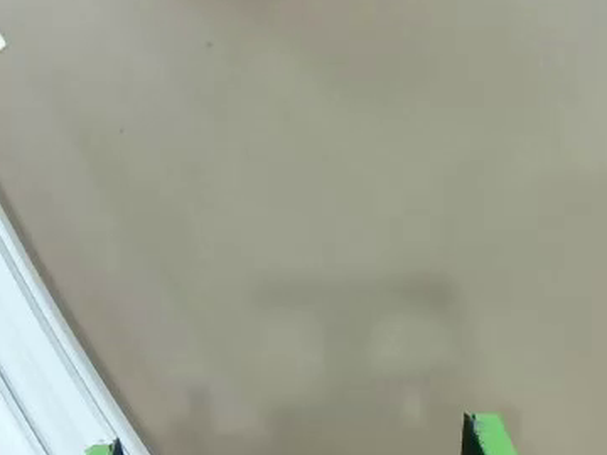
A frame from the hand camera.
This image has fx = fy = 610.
The camera is separated from the point at (214, 373) by 24 cm.
The camera is separated from the point at (135, 142) by 26 cm.
The estimated distance from the point at (144, 123) to the point at (543, 270) is 18 cm.
The range from the camera to the point at (0, 273) is 25 cm.
The z-distance from the camera to the point at (543, 270) is 24 cm.
The point at (144, 123) lies at roughly 27 cm from the camera.
The direct distance between the point at (214, 373) and the point at (0, 273) works out to 11 cm.
